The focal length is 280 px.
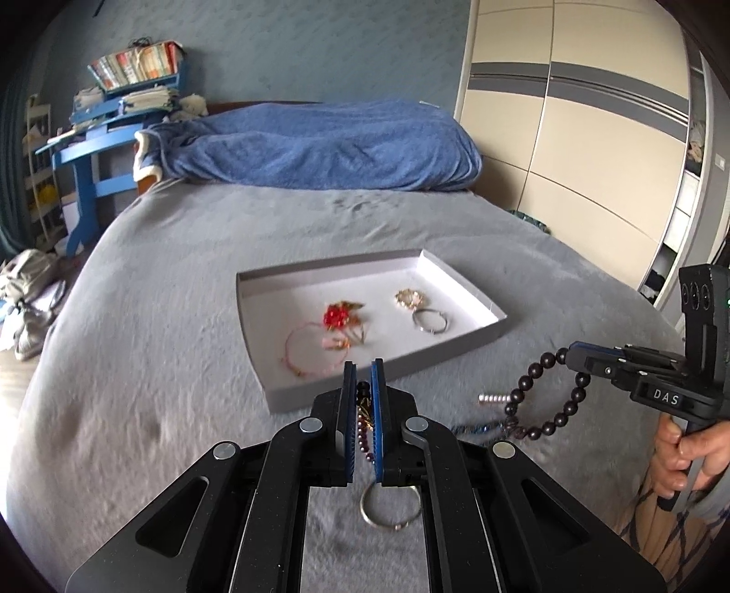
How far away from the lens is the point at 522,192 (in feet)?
4.604

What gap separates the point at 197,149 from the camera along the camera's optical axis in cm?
74.6

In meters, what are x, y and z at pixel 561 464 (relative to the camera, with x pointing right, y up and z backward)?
(0.187, -0.155, -0.185)

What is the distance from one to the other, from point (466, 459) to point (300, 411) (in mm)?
186

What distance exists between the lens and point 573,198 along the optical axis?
1081 mm

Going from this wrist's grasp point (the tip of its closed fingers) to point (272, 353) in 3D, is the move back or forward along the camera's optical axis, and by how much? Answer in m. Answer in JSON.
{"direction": "forward", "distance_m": 0.140}

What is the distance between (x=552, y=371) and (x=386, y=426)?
0.321 metres

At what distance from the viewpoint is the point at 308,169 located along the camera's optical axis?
35.44 inches

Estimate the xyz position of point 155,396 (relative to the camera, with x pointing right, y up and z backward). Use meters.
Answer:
(-0.197, -0.089, -0.199)

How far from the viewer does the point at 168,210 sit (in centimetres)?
55.5

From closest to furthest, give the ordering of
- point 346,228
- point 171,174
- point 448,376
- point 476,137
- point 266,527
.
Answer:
point 266,527
point 448,376
point 346,228
point 171,174
point 476,137

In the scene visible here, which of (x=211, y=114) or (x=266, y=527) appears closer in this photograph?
(x=266, y=527)

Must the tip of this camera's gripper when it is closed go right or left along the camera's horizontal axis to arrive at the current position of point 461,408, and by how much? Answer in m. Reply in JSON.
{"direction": "right", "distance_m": 0.092}

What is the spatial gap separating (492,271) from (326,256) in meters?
0.316

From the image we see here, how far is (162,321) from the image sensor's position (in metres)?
0.276

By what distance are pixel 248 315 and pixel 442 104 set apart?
2.144 metres

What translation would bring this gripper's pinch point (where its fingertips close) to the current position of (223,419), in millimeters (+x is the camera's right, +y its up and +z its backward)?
(-120, -65, -71)

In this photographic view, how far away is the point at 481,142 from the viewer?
1.608 metres

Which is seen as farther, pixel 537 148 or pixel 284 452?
pixel 537 148

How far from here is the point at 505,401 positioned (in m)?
0.252

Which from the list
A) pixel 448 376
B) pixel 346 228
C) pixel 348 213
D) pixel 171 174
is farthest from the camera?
pixel 171 174

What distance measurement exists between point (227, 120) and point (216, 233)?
863mm

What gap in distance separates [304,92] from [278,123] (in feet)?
2.166

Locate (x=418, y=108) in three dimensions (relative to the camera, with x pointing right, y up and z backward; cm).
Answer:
(25.5, 92.3, -109.8)

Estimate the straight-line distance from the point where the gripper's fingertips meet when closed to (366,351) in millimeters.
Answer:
163

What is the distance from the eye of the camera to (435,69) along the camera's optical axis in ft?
4.831

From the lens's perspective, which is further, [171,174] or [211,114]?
[211,114]
